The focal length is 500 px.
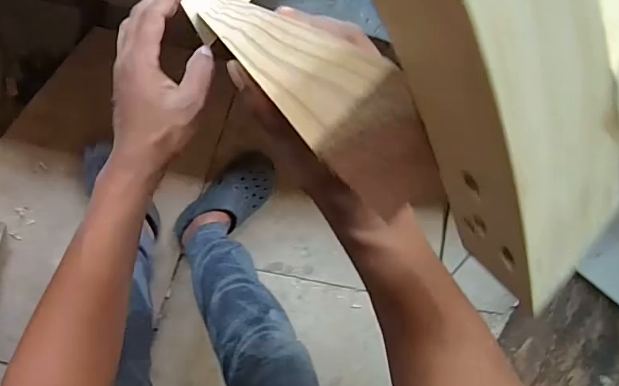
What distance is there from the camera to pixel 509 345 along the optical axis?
1437 mm

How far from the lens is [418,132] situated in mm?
144

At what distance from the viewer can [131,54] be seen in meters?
0.33

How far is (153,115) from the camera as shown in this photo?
336 millimetres

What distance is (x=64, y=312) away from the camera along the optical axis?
12.02 inches

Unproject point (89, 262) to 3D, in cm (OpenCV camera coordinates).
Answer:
(-15.3, 5.1, 32.2)

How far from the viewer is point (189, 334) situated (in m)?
1.15

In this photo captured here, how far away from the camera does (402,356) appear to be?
1.036ft

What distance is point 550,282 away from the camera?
0.427 feet

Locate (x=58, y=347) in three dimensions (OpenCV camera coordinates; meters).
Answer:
(-0.168, 0.110, 0.297)

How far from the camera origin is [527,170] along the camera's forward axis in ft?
0.35
